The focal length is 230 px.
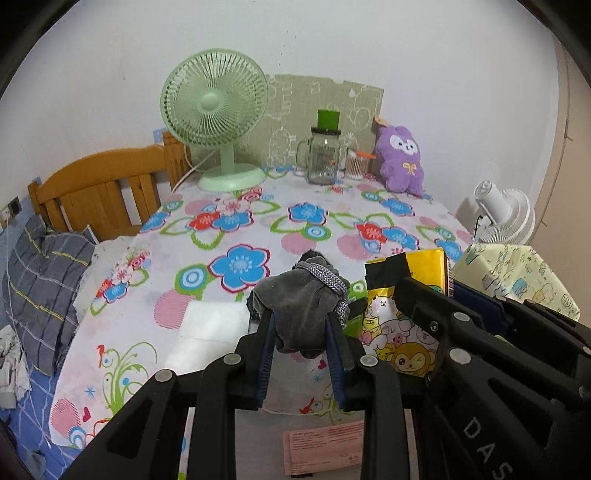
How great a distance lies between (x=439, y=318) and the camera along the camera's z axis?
0.079m

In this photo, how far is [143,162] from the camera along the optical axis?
1.747 feet

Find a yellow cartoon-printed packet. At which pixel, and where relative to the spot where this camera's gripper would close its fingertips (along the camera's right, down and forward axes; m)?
(402, 332), offset (0.056, 0.004, -0.023)

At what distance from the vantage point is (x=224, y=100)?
0.322m

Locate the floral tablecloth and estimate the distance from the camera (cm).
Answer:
(258,221), 38.7 cm

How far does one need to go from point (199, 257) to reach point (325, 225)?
0.696 feet

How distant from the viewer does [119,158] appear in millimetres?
505

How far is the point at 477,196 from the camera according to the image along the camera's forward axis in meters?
0.600

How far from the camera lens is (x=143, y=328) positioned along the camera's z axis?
206mm

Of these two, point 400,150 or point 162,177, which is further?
point 162,177

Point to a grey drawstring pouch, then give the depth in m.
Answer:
(301, 306), 0.119 m

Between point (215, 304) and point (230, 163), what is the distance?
40.9 cm

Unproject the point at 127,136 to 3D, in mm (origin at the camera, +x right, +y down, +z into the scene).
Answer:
(-538, -385, 491)

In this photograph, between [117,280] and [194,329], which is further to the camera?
[117,280]

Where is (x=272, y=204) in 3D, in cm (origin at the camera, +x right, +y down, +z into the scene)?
(-4.9, -10.6, 44.0)

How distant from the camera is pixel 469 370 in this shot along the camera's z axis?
4.2cm

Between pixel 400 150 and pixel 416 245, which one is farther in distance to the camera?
pixel 400 150

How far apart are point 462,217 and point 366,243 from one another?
29.54 inches

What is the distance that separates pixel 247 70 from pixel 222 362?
1.468 ft

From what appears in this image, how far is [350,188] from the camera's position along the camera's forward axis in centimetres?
53.8
